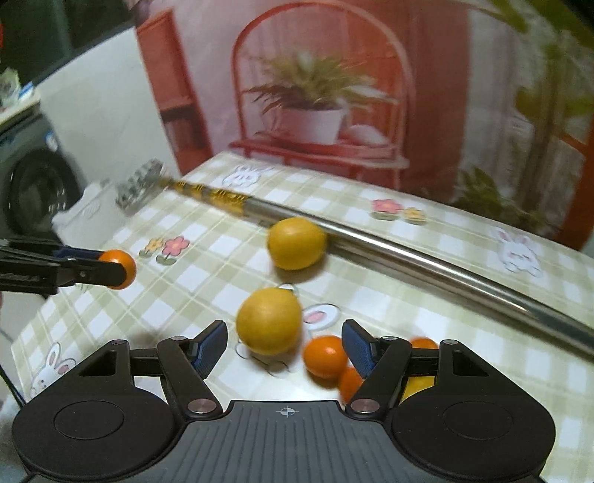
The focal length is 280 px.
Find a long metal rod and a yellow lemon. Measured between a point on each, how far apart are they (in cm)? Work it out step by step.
Long metal rod: at (440, 274), depth ≈ 24.8 cm
Yellow lemon: at (269, 317), depth ≈ 21.4 cm
Offset in the image plane ≈ 17.0 cm
Depth offset = 24.8 - 21.4 = 3.4 cm
Distance = √(offset in the image plane² + depth offset²) = √(17.0² + 3.4²) = 17.3 cm
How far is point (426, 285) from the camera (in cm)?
26.7
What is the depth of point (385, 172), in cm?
56.7
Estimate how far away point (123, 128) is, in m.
1.085
